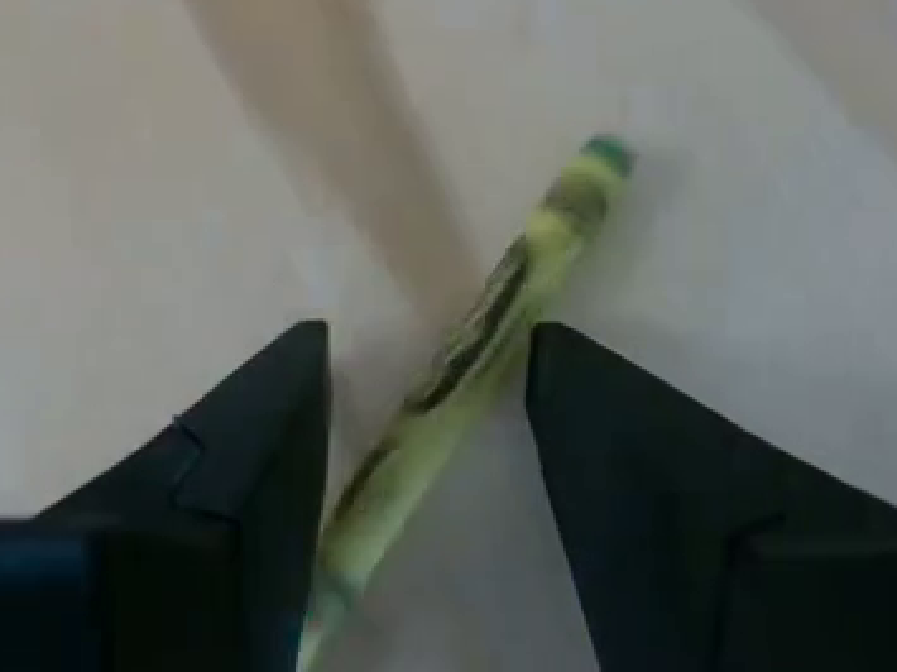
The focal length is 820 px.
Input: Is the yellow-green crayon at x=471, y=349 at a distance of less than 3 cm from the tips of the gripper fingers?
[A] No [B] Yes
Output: B
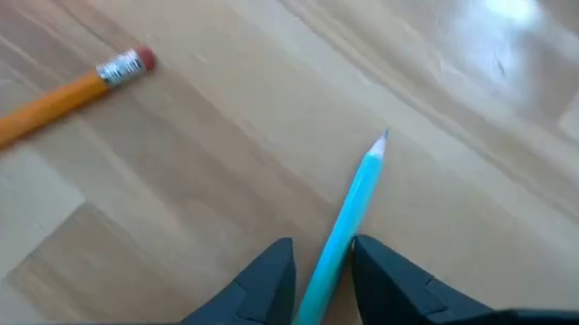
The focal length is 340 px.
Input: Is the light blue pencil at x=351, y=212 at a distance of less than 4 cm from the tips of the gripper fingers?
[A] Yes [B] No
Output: A
